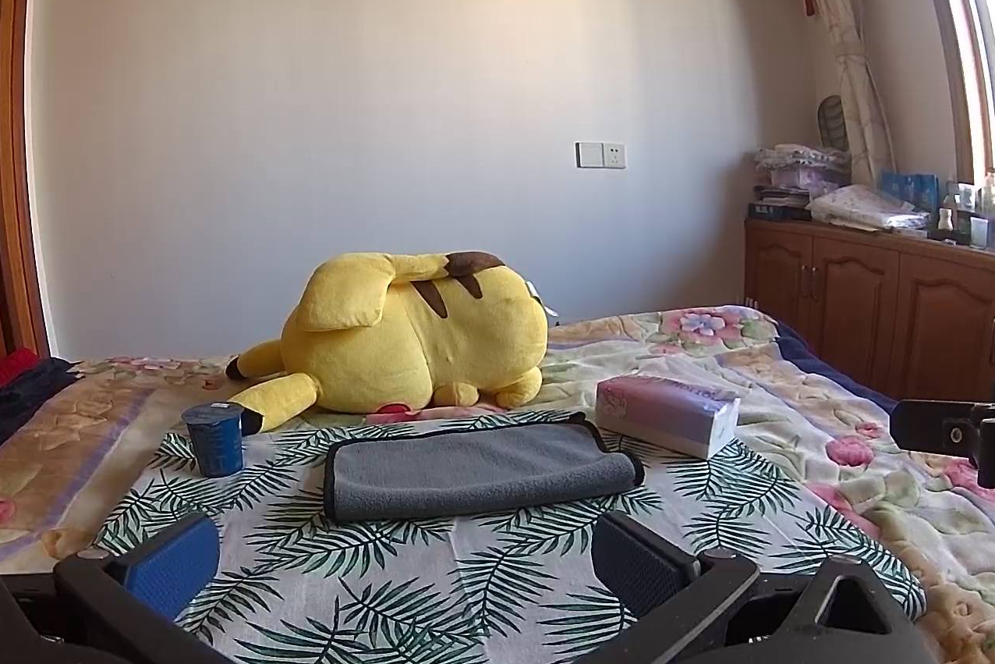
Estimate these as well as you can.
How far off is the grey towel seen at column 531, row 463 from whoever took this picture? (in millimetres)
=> 561 mm.
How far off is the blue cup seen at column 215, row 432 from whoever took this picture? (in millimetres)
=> 571 mm.
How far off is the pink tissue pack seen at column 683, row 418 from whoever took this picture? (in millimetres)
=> 571 mm.
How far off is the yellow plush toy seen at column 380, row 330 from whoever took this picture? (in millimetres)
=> 779 mm.
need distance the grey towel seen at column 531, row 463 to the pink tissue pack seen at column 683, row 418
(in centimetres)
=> 17.7 cm.
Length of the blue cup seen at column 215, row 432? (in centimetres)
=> 7.8 cm.
